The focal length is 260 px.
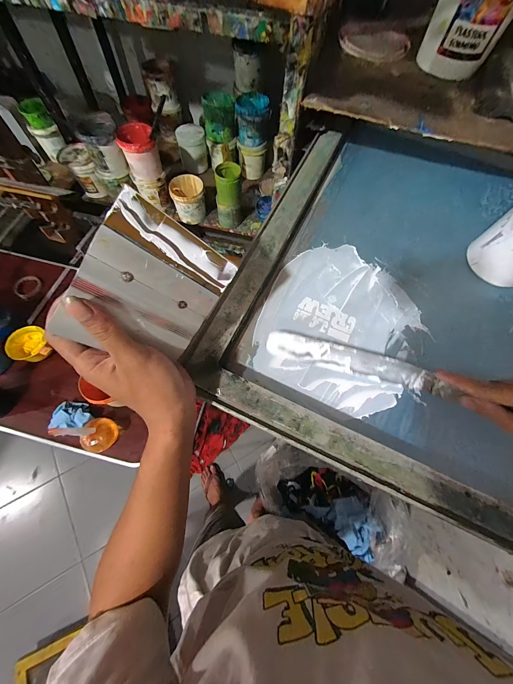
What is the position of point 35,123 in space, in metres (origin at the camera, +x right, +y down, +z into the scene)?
(-0.870, -0.860, 1.004)

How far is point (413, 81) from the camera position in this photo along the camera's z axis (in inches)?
16.76

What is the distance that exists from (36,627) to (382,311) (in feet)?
6.166

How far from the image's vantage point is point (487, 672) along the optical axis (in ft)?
0.560

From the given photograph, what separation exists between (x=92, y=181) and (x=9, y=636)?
1900mm

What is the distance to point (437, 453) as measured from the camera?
292mm

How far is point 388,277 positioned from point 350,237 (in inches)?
3.32

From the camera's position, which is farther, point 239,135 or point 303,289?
point 239,135

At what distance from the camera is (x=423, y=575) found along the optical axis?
967mm

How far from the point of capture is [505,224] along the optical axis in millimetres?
330

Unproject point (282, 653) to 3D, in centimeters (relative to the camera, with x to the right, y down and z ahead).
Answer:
(1.8, 21.3, 17.4)

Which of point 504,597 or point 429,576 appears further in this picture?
point 429,576

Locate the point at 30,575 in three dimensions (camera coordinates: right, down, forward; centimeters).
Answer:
(-103.0, 106.3, 116.1)

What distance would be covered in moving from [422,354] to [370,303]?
9.4 cm

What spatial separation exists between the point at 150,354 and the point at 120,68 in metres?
1.591

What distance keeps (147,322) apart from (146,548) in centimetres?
22.8

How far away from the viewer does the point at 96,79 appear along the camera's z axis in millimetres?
1126

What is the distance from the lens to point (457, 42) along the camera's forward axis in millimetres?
400

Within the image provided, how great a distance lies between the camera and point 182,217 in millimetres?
992

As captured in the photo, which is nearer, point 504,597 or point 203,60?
point 504,597

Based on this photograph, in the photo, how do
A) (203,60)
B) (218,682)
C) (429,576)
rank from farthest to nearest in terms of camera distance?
(203,60), (429,576), (218,682)

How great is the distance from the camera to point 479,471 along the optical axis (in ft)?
0.946

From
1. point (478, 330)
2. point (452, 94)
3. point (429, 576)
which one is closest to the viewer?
point (478, 330)
